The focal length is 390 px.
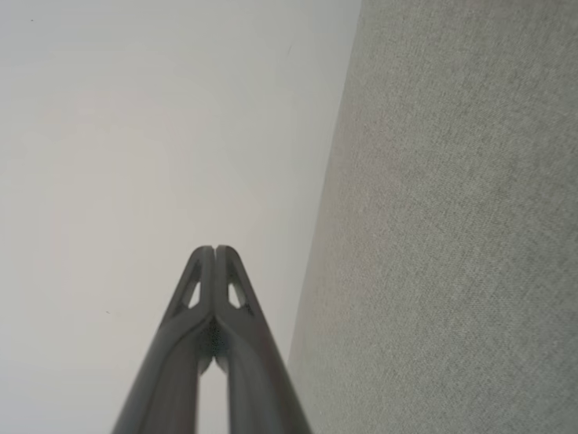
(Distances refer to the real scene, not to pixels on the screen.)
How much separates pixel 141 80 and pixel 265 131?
0.624ft

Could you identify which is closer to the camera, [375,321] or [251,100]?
[375,321]

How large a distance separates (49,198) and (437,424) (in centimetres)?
53.6

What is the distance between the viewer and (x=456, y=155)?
206 millimetres

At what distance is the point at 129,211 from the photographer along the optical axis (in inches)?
21.88

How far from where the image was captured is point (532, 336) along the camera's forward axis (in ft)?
0.56

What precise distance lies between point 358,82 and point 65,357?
0.68 m

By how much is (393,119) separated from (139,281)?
50.1 centimetres

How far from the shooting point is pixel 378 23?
28.4 centimetres

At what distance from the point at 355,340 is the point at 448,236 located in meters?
0.14

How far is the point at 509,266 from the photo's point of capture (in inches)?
7.05

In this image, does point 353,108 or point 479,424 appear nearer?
point 479,424

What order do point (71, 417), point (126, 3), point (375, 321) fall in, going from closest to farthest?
1. point (375, 321)
2. point (126, 3)
3. point (71, 417)

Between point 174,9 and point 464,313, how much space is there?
0.46 meters

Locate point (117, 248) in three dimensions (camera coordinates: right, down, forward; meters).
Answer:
(-0.269, 0.053, 0.580)

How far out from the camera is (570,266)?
0.506ft

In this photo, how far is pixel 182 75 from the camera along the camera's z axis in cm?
50.1

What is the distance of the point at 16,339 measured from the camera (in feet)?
2.00

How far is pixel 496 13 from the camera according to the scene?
0.588 ft

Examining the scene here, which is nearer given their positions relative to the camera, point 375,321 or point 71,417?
point 375,321

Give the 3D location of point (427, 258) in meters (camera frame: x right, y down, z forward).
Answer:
(0.073, 0.022, 0.231)

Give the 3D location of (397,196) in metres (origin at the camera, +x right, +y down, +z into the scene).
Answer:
(0.066, -0.013, 0.259)

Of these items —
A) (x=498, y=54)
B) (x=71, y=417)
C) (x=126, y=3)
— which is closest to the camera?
(x=498, y=54)
